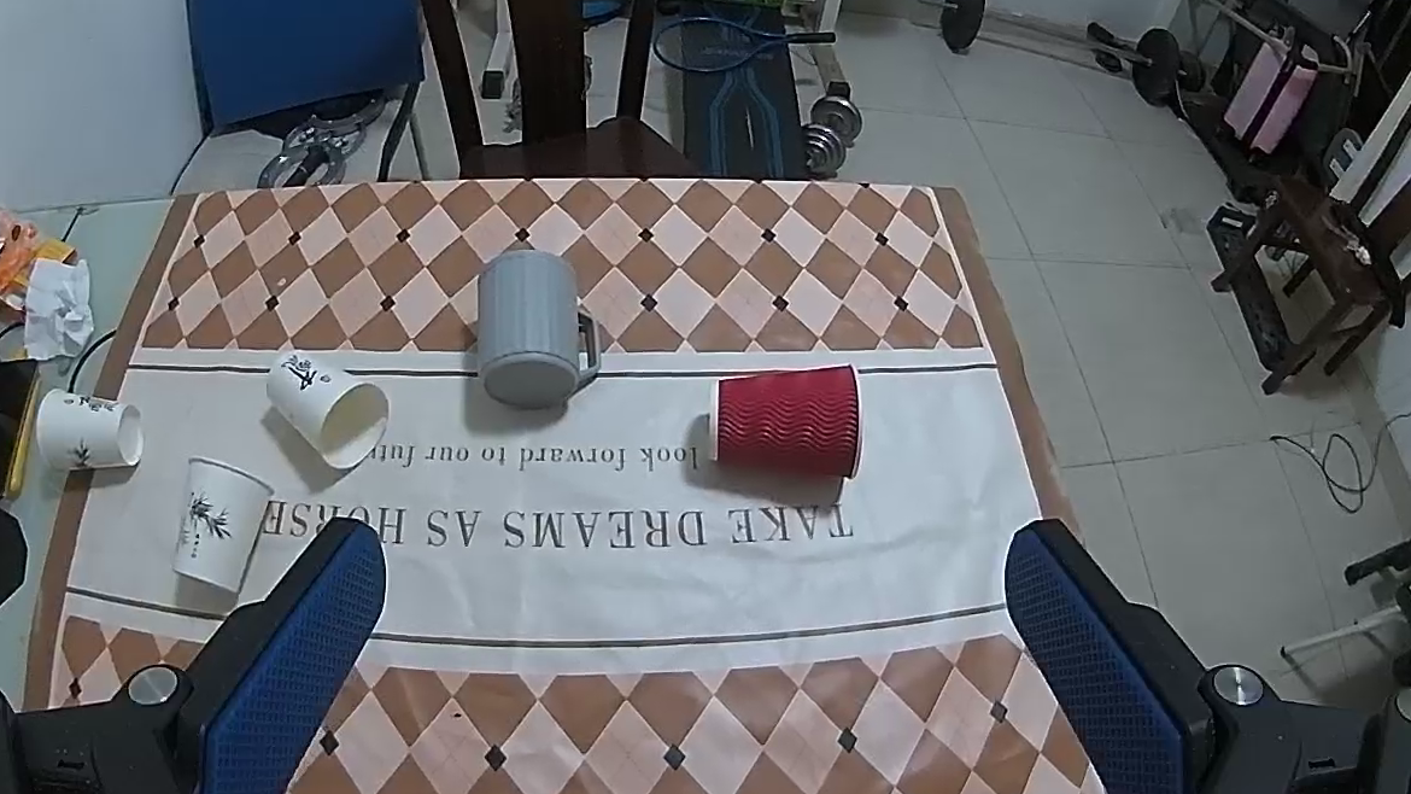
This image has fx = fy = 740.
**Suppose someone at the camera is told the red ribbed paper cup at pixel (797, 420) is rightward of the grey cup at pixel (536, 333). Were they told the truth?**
Yes

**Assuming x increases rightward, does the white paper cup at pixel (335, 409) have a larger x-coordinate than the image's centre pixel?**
No

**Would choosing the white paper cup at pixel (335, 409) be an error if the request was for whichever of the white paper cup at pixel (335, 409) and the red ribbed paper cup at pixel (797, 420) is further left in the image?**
No

